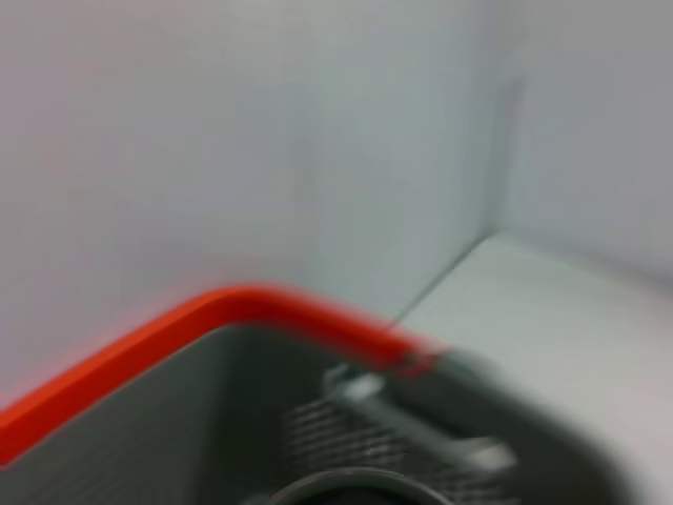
Judge whether the spot at pixel <504, 87> lies more than 0.3 metres away from the camera.
Answer:
Yes.
Tell me the distance between the spot at pixel <178, 41> and the spot at pixel <633, 453>. Tell me briefly.
Answer:
Close to 0.479 metres.
What's the z-distance of the spot at pixel <402, 380> from the camera? Answer in a sentence.
Answer:
The depth is 0.346 metres.
Along the camera's optical axis, how much farther is the spot at pixel <586, 418> than the spot at pixel <178, 41>? Answer in a sentence.
Answer:
The spot at pixel <586, 418> is farther by 0.250 metres.
Depth estimate for the spot at pixel <633, 453>, please. Tell me briefly.
Answer:
0.539 metres, roughly.
Distance from camera: which is greater, the spot at pixel <383, 119> or the spot at pixel <343, 388>? Answer in a sentence.
Answer:
The spot at pixel <383, 119> is deeper.
